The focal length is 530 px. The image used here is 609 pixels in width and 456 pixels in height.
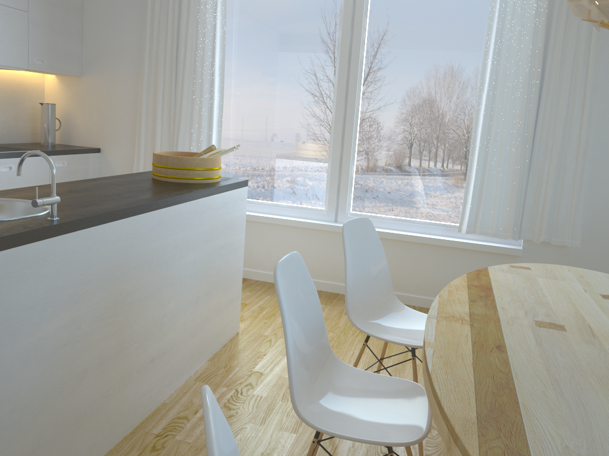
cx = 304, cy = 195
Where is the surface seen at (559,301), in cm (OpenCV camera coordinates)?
(95, 40, 196)

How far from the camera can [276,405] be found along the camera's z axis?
96.6 inches

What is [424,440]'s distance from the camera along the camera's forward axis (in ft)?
7.43

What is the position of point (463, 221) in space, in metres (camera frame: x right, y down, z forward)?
(1.13, 0.19, 3.75)

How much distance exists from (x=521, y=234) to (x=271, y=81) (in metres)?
2.18

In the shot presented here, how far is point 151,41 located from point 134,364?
2926mm

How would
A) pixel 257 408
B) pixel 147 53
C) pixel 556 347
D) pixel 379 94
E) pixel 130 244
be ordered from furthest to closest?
pixel 147 53, pixel 379 94, pixel 257 408, pixel 130 244, pixel 556 347

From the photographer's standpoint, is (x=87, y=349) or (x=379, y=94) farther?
(x=379, y=94)

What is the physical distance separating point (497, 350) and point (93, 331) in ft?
4.41

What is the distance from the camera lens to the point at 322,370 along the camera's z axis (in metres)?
1.78

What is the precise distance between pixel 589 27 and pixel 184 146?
301 centimetres

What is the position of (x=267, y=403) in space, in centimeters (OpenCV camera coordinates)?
(-17, 98, 246)

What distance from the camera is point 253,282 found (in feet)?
13.9

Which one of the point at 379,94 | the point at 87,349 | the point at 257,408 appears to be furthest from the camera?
the point at 379,94

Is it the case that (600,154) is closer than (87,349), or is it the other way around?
(87,349)

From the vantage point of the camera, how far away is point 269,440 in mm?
2183

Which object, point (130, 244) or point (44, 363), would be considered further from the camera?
point (130, 244)

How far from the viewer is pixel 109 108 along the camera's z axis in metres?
4.51

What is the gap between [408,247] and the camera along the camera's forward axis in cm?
394

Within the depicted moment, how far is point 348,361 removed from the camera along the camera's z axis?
2962 mm

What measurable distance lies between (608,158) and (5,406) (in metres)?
3.60

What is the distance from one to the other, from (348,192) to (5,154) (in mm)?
2453

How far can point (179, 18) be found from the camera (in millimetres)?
4195
